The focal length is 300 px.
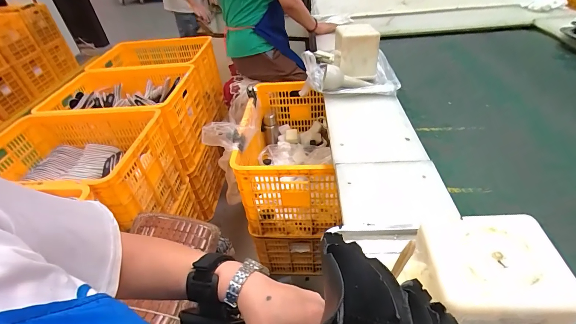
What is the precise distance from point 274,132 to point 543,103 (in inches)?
40.47

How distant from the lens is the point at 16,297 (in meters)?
0.158

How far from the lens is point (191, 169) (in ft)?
4.715

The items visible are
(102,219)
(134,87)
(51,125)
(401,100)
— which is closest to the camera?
(102,219)

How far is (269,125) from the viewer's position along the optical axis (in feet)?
4.715

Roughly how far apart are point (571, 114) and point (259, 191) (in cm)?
103.1

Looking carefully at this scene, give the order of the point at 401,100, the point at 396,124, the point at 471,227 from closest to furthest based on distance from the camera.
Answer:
the point at 471,227 → the point at 396,124 → the point at 401,100

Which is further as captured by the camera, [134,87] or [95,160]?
[134,87]

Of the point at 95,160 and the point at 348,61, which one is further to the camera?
the point at 95,160

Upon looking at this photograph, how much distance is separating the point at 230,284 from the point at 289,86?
1.183m

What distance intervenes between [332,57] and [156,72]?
2.817 feet

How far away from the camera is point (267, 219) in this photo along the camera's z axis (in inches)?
44.80

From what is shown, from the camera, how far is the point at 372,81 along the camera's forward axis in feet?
3.598

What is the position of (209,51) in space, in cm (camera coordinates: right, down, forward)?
(-42.9, -60.7, 161.8)

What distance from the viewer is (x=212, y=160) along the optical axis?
1705mm

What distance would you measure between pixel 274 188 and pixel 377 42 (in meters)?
0.623

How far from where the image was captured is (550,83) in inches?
42.65

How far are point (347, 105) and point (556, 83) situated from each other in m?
0.799

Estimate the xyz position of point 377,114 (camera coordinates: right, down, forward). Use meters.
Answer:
(0.279, -0.148, 0.920)

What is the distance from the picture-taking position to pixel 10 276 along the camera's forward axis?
0.510ft

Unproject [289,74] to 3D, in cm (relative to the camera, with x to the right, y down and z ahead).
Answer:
(0.5, -44.6, 150.3)

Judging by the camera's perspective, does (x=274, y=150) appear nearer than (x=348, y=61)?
No

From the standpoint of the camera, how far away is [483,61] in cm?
125.7
